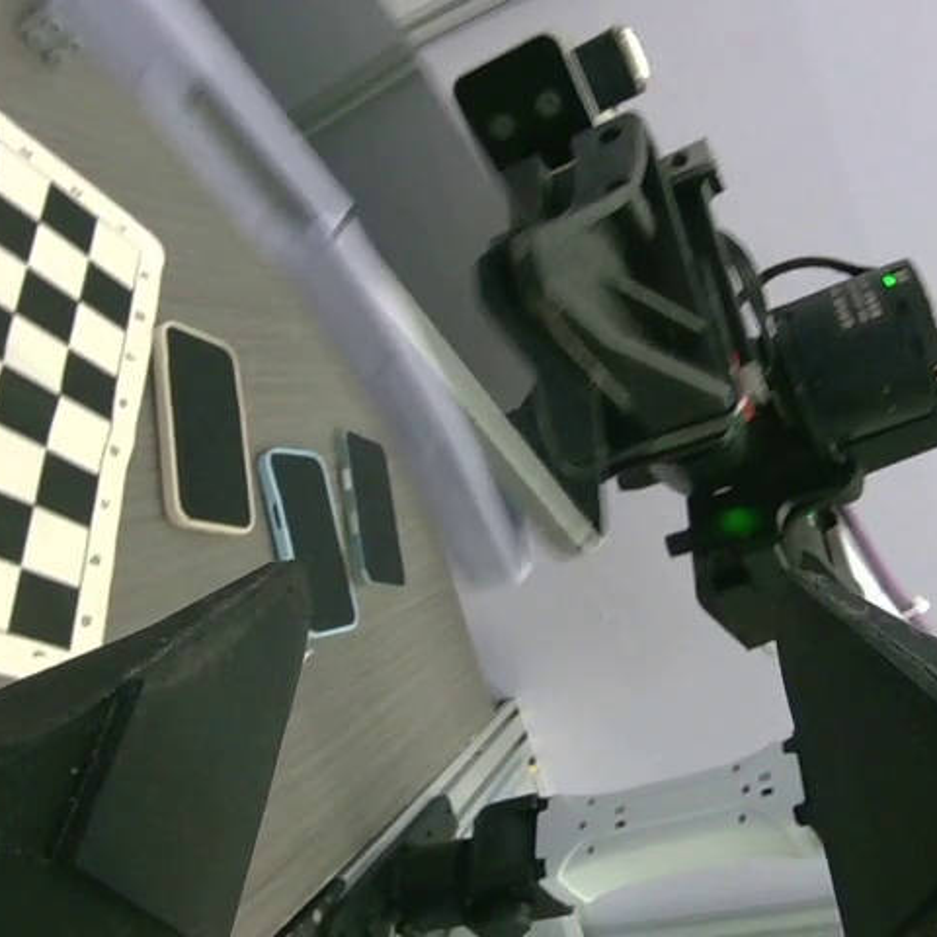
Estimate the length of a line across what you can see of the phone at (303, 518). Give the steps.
Physical size ≈ 15.4 cm
Edges: (289, 449), (328, 635)
Apparent size = √((328 − 289)² + (635 − 449)²) = 190 px
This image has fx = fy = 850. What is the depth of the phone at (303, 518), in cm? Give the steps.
Depth = focal length × physical size ÷ apparent size = 850 × 15.4 ÷ 190 = 68.9 cm
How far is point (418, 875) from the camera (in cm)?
64.4
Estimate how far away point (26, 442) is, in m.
0.475
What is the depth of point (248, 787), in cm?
12.0
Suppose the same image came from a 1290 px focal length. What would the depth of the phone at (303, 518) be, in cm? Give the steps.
Depth = focal length × physical size ÷ apparent size = 1290 × 15.4 ÷ 190 = 104.6 cm
